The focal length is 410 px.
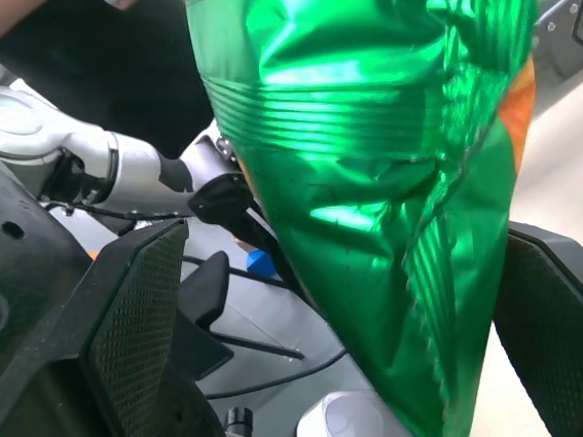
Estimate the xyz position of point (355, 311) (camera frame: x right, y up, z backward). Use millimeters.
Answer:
(11, -16, -73)

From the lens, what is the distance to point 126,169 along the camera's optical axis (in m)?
0.32

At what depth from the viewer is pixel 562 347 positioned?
6.8 centimetres

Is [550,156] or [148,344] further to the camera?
[550,156]

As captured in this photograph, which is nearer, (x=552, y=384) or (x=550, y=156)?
(x=552, y=384)

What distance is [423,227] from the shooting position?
6.5 cm

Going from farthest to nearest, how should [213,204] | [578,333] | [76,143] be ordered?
[213,204] > [76,143] > [578,333]

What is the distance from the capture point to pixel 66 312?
0.07 m

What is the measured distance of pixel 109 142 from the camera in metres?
0.32

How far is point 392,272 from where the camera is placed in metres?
0.07

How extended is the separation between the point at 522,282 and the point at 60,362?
0.261 ft

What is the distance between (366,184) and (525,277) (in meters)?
0.04

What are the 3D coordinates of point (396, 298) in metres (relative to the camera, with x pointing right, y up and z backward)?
(0.018, -0.013, -0.068)

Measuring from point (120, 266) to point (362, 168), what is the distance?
4.6 cm

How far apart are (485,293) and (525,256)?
0.044 ft

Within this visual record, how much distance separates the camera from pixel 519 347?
0.08 metres

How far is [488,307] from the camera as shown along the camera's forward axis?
0.237 ft

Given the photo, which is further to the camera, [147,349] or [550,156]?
[550,156]

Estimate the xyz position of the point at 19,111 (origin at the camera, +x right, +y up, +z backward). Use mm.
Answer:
(-189, 74, -275)

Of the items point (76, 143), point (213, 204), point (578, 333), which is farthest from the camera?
point (213, 204)

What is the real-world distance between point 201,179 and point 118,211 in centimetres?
8.6

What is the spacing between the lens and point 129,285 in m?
0.07

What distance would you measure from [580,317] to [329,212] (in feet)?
0.14
